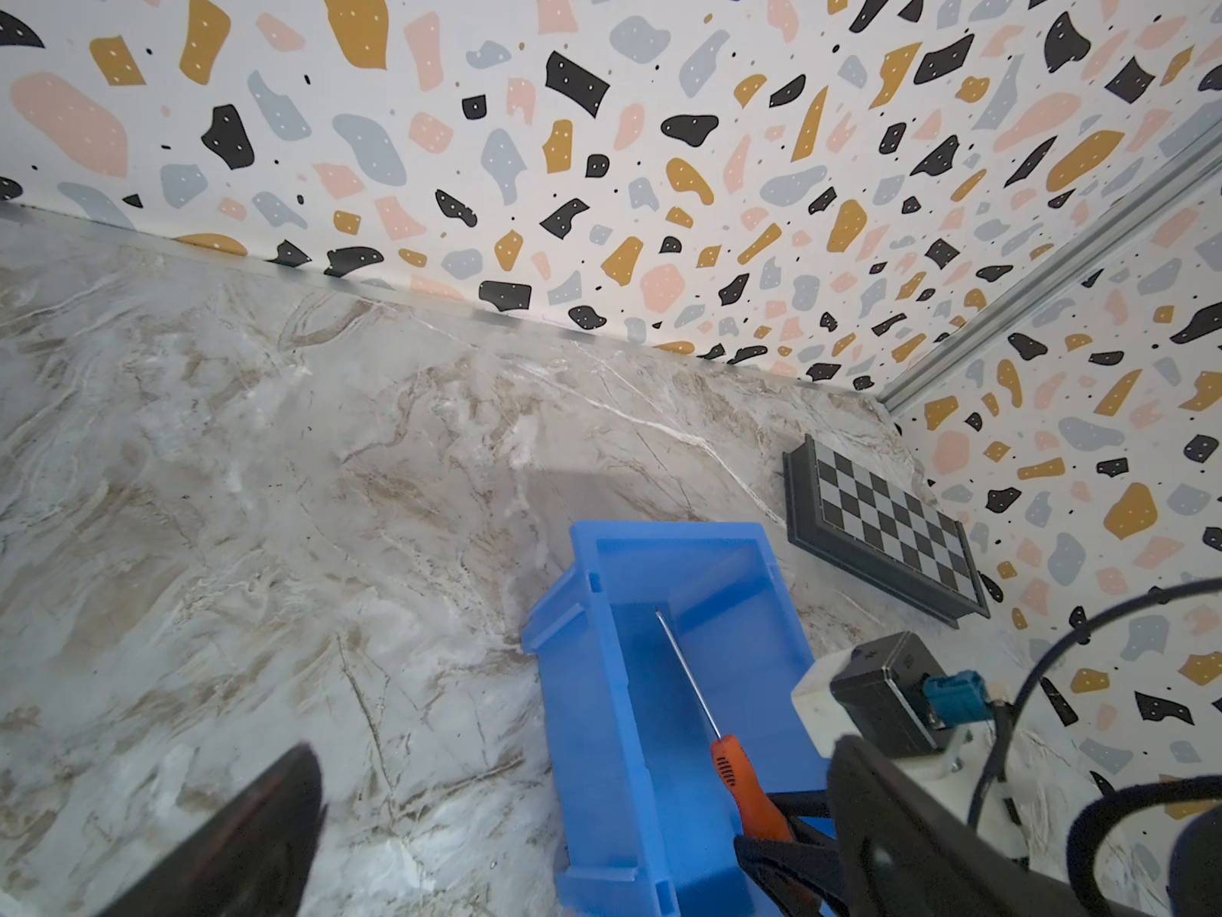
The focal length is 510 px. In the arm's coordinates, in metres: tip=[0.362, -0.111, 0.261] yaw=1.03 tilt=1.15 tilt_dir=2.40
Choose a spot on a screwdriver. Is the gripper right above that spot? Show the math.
Screwdriver: pixel (739, 778)
Spot straight below the gripper: (379, 855)
Gap right in the picture ≈ 0.161 m
Gap up in the picture ≈ 0.028 m
Picture right, in the arm's axes = (cos(yaw), sin(yaw)) = (cos(1.03), sin(1.03)) = (0.515, 0.857)
Picture up, in the arm's axes = (-sin(yaw), cos(yaw)) = (-0.857, 0.515)
Move = gap right * picture right + gap up * picture up = 0.161 * (0.515, 0.857) + 0.028 * (-0.857, 0.515) = (0.059, 0.152) m
New position = tip + move = (0.362, -0.111) + (0.059, 0.152) = (0.421, 0.041) m
Distance to move = sqrt(0.059^2 + 0.152^2) = 0.163 m
Lined up (within 0.02 m)? 0.163 >= 0.02, so no
